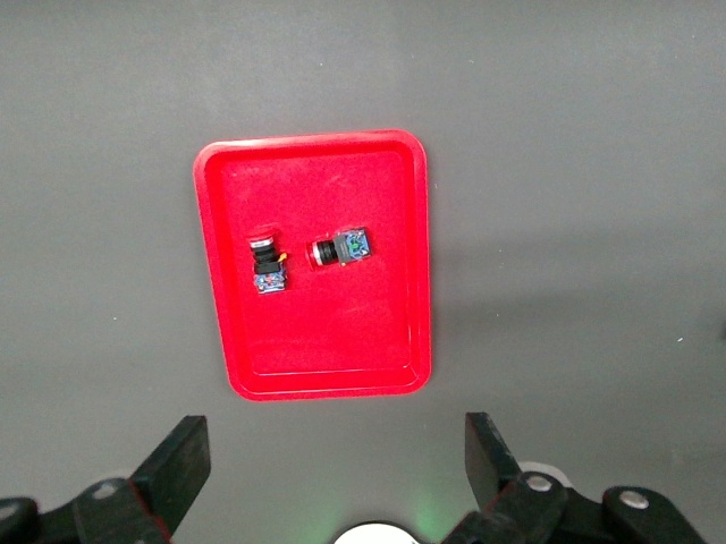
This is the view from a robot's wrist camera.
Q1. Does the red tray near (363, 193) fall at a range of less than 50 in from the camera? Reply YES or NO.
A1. YES

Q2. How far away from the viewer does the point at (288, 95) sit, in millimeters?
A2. Depth: 499 mm.

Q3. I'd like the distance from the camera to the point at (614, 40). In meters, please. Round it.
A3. Approximately 0.48 m.

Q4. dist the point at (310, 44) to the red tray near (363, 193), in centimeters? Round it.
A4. Close to 17 cm.

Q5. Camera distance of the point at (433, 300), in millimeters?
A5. Roughly 571 mm from the viewpoint.

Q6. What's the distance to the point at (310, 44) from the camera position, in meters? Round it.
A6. Around 0.48 m.

